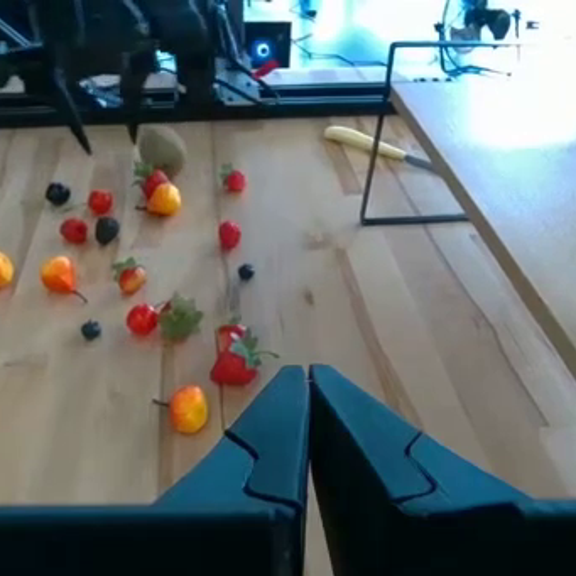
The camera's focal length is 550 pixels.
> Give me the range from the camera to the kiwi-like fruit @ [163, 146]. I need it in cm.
60.9
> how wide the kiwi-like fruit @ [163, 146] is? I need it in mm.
59
